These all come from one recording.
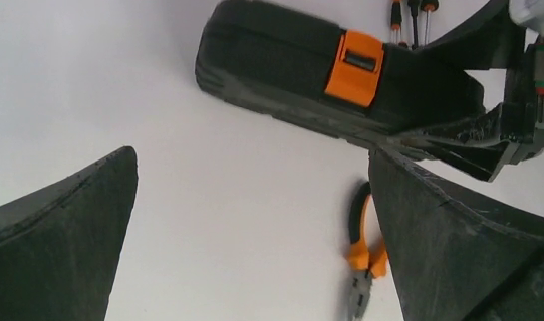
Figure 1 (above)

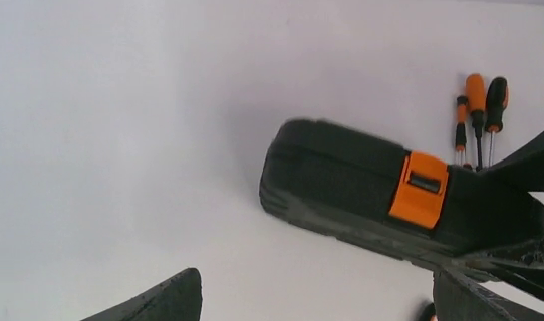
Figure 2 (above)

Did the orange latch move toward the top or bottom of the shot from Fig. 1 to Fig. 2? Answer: bottom
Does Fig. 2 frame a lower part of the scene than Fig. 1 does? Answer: no
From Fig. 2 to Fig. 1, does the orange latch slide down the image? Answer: no
